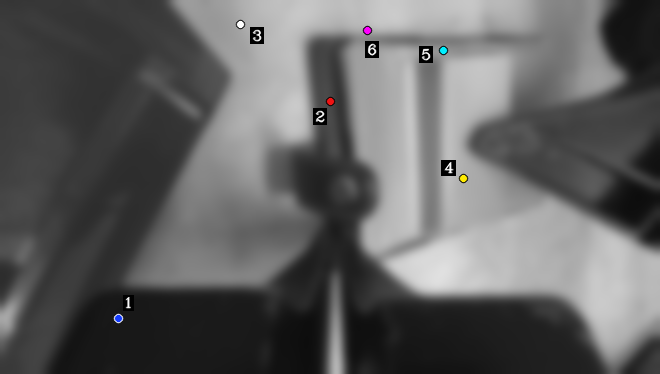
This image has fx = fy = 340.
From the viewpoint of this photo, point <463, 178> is 0.17 m away.
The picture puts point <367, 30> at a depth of 0.15 m.
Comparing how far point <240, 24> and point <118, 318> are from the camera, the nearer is point <118, 318>.
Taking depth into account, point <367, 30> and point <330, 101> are 0.04 m apart.
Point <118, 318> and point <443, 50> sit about 0.17 m from each other.
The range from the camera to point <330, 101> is 0.14 m.
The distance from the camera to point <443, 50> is 0.16 m.
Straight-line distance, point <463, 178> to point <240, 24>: 0.13 m.
